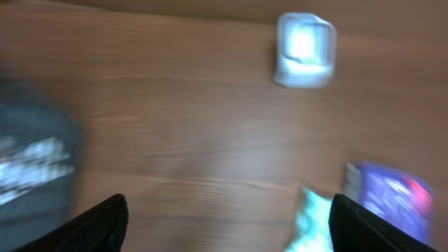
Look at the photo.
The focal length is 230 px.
(1) Sideways move to line up with the purple pack, please.
Solution: Roughly 28.5 cm to the right for the purple pack.
(2) Along the direction of approach, how far does the purple pack lie ahead of the tips?
Solution: Around 24.0 cm forward.
